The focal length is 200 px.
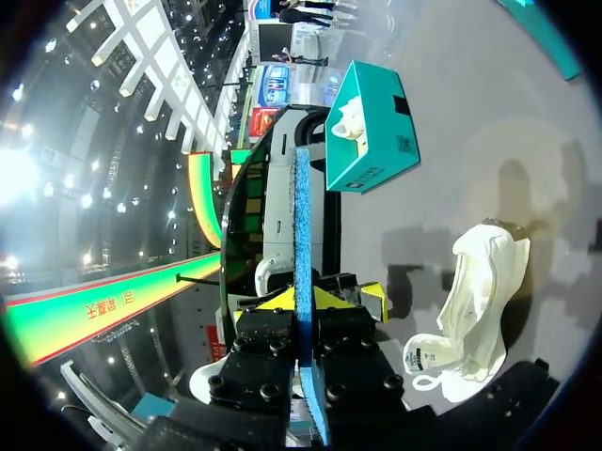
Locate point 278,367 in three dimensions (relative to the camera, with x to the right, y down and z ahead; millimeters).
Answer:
(-10, 58, 59)

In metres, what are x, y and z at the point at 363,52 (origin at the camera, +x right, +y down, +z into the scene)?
(0.876, -2.482, 2.159)

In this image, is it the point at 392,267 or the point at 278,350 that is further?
the point at 392,267

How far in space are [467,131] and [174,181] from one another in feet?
22.470

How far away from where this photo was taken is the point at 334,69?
11.430 ft

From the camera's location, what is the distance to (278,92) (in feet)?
19.516

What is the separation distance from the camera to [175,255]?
5523 mm

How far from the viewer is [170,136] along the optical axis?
481.8 cm

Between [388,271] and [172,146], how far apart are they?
674.4 centimetres

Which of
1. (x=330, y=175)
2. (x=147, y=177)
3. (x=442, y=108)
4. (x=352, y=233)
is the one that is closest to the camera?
(x=442, y=108)

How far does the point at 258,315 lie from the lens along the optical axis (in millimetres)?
86

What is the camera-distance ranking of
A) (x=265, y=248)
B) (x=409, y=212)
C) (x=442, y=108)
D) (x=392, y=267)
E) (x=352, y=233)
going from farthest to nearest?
(x=265, y=248) → (x=352, y=233) → (x=392, y=267) → (x=409, y=212) → (x=442, y=108)

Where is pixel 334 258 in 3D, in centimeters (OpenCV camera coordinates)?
(40.2, 59.4, 272.1)

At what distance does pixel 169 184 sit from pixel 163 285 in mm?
3120

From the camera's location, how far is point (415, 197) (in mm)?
420

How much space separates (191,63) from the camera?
4.382m

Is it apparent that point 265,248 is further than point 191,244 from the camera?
No

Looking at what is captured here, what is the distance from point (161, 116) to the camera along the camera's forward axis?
164.85 inches

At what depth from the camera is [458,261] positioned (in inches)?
7.60

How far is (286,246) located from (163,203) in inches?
187.73

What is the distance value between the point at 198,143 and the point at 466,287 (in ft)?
25.249

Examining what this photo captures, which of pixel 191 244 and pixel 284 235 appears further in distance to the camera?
pixel 191 244

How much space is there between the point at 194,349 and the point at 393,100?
7760mm
